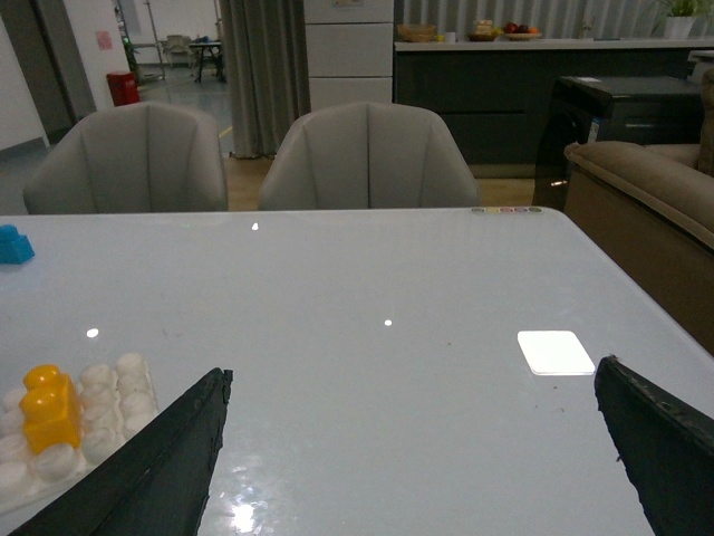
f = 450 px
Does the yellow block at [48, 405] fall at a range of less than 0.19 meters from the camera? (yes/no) no
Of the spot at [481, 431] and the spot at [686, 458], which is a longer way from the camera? the spot at [481, 431]
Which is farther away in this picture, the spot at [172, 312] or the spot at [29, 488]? the spot at [172, 312]
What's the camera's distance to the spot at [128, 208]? 0.981 meters
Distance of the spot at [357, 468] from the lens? 0.382 meters
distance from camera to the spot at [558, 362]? 0.499 meters
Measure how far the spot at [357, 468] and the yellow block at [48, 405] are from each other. 0.260 meters
